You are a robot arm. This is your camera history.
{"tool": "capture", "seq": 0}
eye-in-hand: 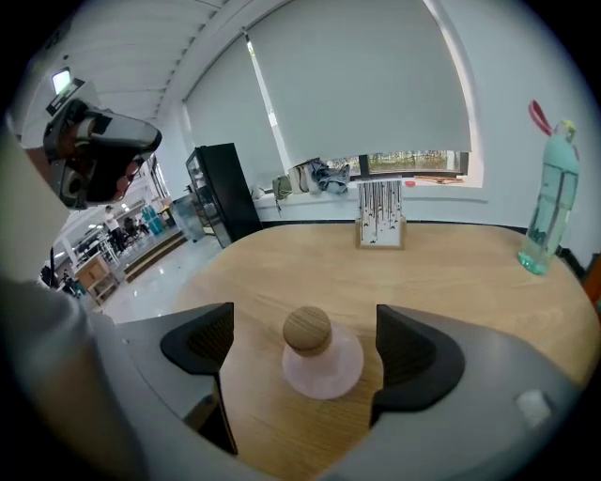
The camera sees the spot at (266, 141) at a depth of 140.6 centimeters.
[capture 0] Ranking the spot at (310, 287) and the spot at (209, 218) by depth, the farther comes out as the spot at (209, 218).
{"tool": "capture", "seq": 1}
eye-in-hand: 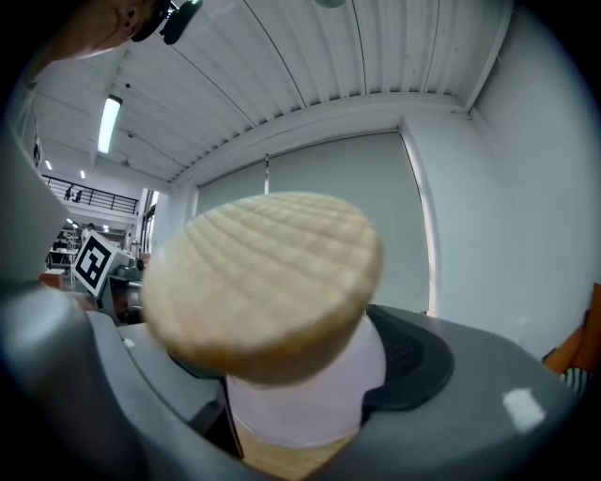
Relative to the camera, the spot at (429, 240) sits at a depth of 103.4 centimeters.
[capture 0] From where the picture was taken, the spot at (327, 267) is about 26.2 centimeters away.
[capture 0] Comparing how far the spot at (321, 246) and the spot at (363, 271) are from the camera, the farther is the spot at (321, 246).
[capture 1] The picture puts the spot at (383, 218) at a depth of 123.1 centimeters.
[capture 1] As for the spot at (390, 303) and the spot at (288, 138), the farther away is the spot at (288, 138).
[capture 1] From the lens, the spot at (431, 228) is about 100.1 centimeters away.
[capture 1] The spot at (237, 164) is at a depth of 199.9 centimeters.
